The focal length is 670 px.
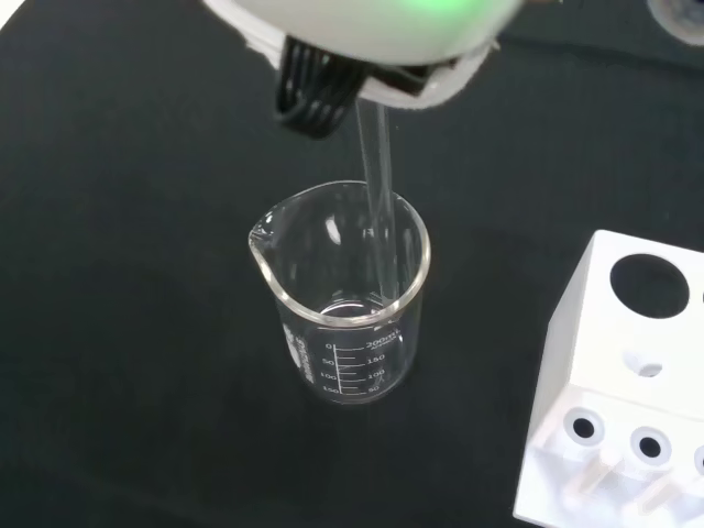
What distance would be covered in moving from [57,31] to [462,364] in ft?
1.23

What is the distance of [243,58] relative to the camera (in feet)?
1.52

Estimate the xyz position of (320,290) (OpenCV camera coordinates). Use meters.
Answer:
(-0.017, 0.013, 0.331)

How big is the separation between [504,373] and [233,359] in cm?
13.8

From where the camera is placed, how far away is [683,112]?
0.42 m

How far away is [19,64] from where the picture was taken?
0.47 m

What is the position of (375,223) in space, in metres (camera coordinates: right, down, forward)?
(0.009, -0.018, 0.292)

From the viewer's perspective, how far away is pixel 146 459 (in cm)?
32.3

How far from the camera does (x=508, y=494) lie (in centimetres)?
30.9

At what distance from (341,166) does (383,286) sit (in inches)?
4.44

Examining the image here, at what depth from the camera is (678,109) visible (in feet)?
1.40

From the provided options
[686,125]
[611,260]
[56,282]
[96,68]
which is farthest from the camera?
[96,68]

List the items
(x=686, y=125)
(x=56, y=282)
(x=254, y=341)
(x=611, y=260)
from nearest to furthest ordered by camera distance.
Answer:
1. (x=611, y=260)
2. (x=254, y=341)
3. (x=56, y=282)
4. (x=686, y=125)

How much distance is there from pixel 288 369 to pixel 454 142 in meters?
0.18

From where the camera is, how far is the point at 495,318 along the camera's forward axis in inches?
13.99

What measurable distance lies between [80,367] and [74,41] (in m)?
0.26

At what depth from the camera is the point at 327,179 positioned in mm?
408

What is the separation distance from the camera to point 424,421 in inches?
12.90

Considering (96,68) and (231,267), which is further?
(96,68)

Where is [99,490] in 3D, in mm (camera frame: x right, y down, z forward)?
(-119, 105, 316)

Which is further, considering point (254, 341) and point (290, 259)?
point (254, 341)

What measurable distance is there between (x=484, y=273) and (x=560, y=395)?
119mm

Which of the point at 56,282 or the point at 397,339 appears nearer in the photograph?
the point at 397,339
